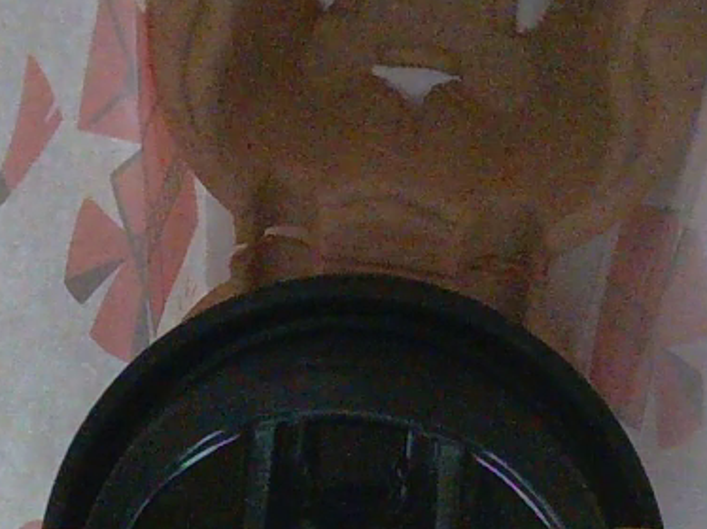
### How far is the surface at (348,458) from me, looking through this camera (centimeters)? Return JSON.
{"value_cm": 8.0}

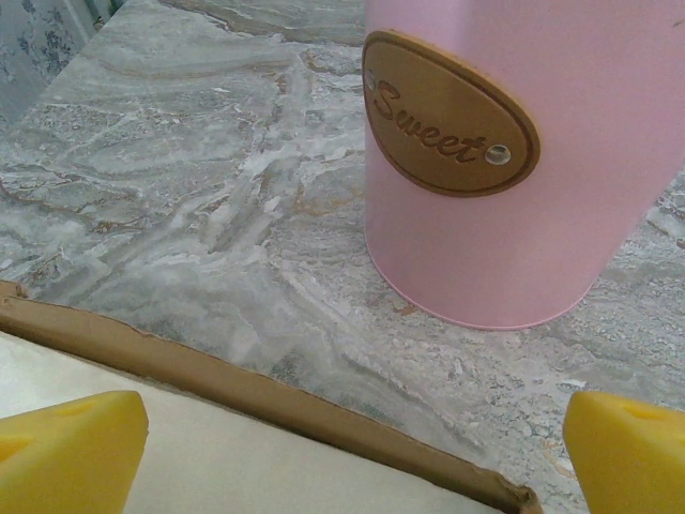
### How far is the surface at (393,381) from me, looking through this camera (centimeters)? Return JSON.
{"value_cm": 15.4}

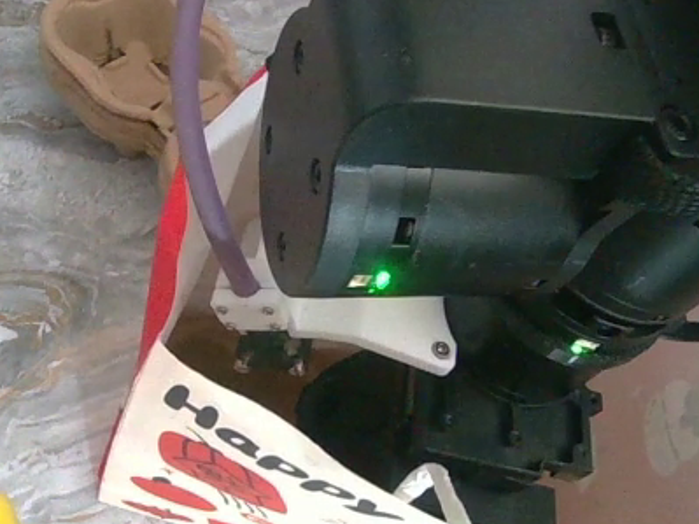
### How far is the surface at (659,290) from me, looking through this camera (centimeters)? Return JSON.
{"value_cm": 16.2}

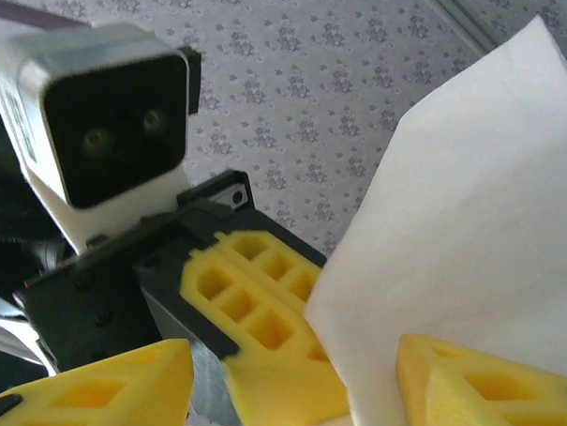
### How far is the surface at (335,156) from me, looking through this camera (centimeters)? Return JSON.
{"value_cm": 75.7}

